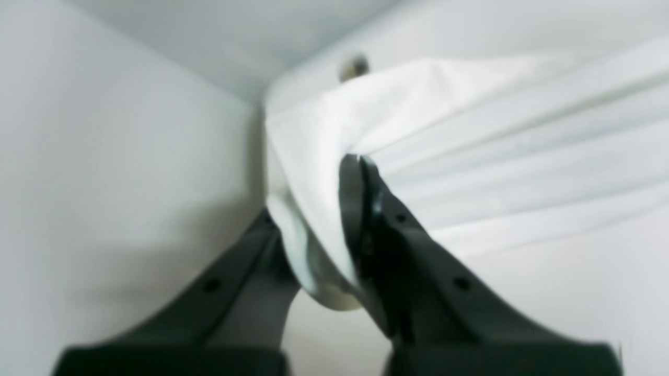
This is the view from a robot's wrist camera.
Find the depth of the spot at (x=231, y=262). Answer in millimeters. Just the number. 70
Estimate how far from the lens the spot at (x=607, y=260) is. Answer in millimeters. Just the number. 273
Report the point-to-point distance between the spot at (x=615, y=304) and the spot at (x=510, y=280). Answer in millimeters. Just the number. 87
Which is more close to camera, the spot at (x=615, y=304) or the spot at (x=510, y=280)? spot at (x=615, y=304)
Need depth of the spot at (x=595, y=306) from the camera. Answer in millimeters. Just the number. 269
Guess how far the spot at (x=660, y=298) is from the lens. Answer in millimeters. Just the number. 243
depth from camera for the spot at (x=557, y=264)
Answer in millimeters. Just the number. 296
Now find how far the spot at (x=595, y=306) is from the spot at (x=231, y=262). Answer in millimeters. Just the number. 350
